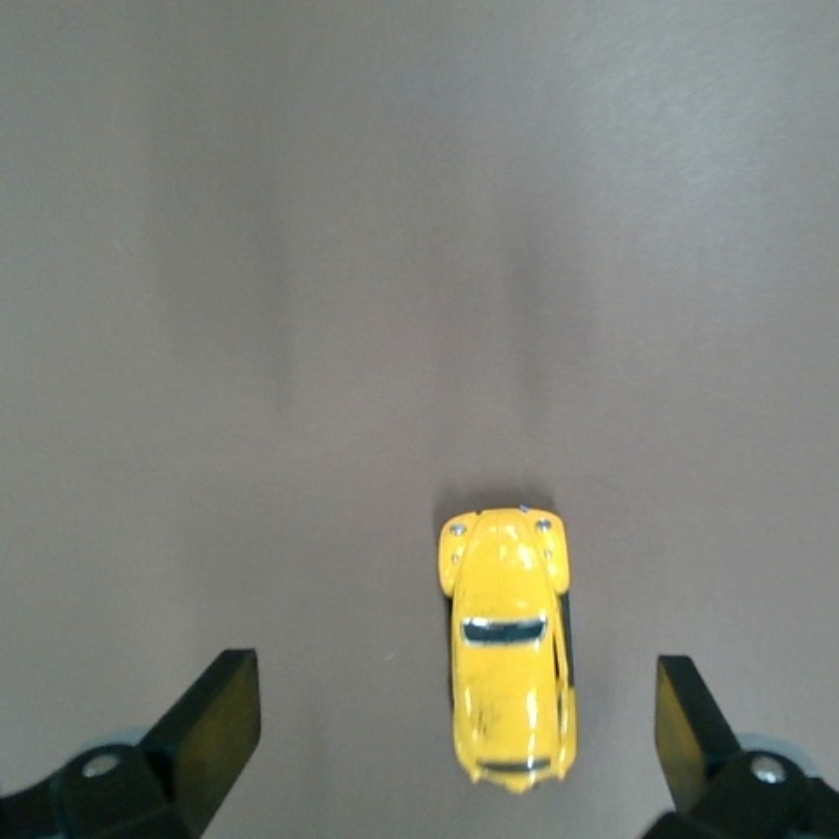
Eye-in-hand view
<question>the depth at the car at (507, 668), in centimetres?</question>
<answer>22.7</answer>
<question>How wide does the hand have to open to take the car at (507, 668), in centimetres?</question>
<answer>4.1</answer>
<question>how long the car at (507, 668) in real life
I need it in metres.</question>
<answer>0.099</answer>
